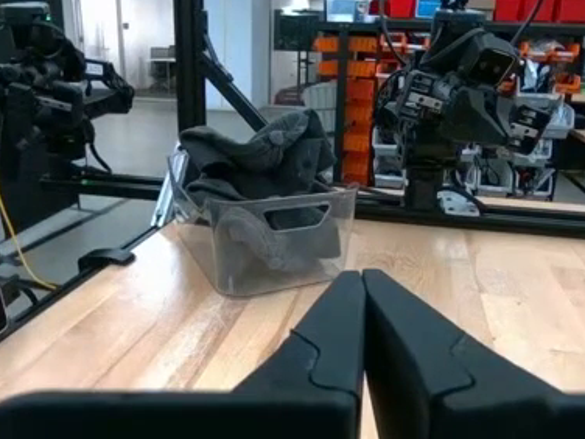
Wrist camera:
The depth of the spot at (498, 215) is 754 millimetres.
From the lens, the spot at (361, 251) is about 660 millimetres away.
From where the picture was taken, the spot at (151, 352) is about 438 millimetres away.
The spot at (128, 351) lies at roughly 440 millimetres from the camera.
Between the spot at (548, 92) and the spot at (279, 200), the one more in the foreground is the spot at (279, 200).
